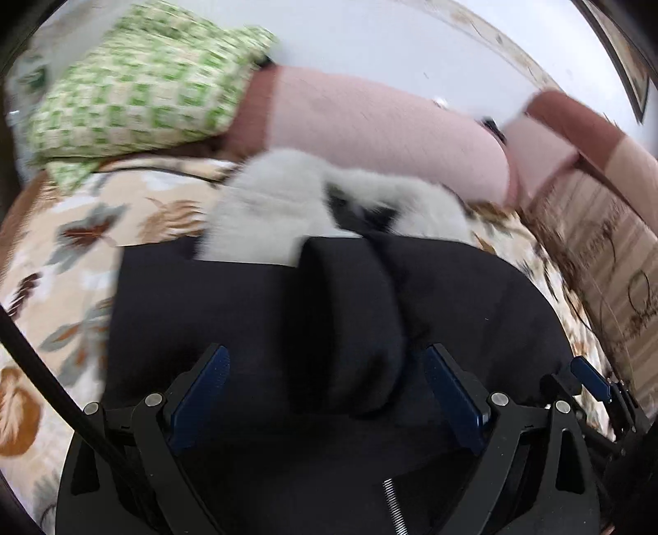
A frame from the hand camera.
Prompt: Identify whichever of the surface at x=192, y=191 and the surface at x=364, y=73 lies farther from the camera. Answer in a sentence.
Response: The surface at x=364, y=73 is the more distant one.

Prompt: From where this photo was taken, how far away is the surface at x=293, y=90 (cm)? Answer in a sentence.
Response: I'd say 38.5 cm.

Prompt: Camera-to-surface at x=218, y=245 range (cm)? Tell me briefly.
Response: Roughly 20.2 cm from the viewpoint.

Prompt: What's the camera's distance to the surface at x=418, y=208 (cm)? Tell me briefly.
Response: 28.5 cm or so.

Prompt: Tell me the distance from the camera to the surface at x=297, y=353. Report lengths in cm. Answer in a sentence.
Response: It's about 14.0 cm away.

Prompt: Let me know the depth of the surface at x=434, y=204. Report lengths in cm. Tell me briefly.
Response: Somewhere near 28.6 cm.

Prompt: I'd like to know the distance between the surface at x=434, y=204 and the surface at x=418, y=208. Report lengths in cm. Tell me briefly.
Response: 2.3 cm

